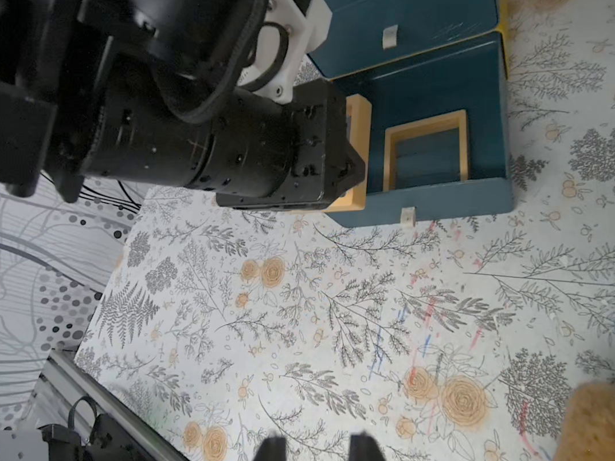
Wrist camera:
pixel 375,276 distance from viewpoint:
42.0 cm
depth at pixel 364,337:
40.2 cm
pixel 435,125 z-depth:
43.1 cm
